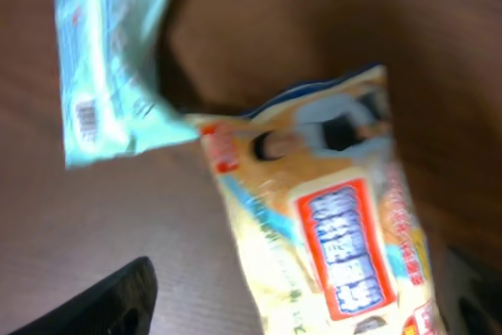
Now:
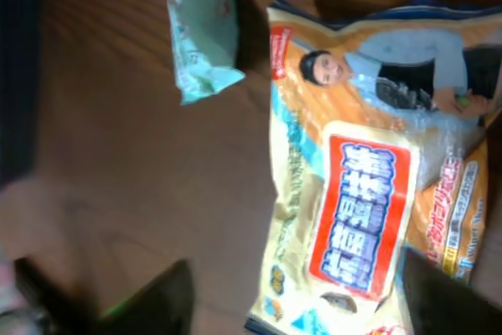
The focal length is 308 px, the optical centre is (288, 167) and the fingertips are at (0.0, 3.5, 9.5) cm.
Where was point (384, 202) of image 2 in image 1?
[357, 227]
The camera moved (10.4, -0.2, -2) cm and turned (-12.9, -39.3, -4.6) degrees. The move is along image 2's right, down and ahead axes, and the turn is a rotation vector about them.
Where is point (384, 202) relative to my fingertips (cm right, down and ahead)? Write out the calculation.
In image 1: (357, 227)
Lens distortion: small
With the camera's turn undone = (357, 227) rotated by (12.9, 39.3, 4.6) degrees = (667, 187)
Disparity in x = 667 - 384 = 283 px
Pixels from centre = 667 - 288 = 379 px
Depth = (focal length * move right - pixels from centre * move ahead) / disparity = (308 * 10.4 - 379 * (-2)) / 283 = (3203.2 - (-758)) / 283 = 3961.2 / 283 = 14.0 cm
Right of the camera = (x - centre x) * depth / focal length = (384 - 288) * 14.0 / 308 = 4.4 cm
Down from the camera = (y - centre y) * depth / focal length = (202 - 167) * 14.0 / 308 = 1.6 cm
From the fingertips = (right, down, depth) - fingertips = (4.4, 1.6, 14.0) - (0.0, 3.5, 9.5) = (4.4, -1.9, 4.5) cm
Would closing now pinch that exact spot? no
